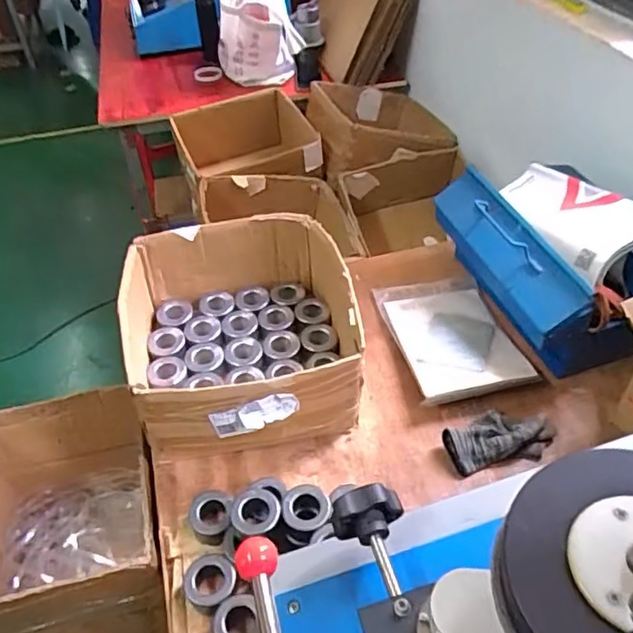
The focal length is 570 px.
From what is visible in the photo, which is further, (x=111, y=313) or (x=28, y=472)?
(x=111, y=313)

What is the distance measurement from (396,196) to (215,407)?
98.1 centimetres

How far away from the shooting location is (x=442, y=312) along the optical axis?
3.324ft

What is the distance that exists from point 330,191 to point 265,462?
31.02 inches

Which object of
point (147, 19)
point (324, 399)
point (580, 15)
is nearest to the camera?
point (324, 399)

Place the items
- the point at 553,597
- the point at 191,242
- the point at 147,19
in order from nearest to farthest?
the point at 553,597
the point at 191,242
the point at 147,19

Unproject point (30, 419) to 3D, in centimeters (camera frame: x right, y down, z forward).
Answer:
(-46.1, 16.7, 90.4)

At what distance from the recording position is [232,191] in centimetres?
139.4

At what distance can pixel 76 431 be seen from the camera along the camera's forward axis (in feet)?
3.13

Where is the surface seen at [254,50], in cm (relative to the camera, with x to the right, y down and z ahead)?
(-17.2, -73.5, 158.6)

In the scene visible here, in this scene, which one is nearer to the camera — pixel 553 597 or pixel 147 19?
pixel 553 597

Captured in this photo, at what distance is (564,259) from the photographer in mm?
828

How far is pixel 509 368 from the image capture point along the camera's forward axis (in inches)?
34.10

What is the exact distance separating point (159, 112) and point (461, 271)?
38.85 inches

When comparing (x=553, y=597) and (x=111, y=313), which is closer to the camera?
(x=553, y=597)

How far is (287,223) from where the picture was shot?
37.24 inches

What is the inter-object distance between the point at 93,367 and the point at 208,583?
1326 mm

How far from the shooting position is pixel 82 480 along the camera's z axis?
1.03 m

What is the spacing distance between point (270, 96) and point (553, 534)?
144.0 cm

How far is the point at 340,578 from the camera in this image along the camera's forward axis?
0.51m

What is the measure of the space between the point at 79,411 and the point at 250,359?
296mm

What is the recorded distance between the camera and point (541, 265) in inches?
33.01

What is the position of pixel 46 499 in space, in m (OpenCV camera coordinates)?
(-0.491, 0.333, 1.014)
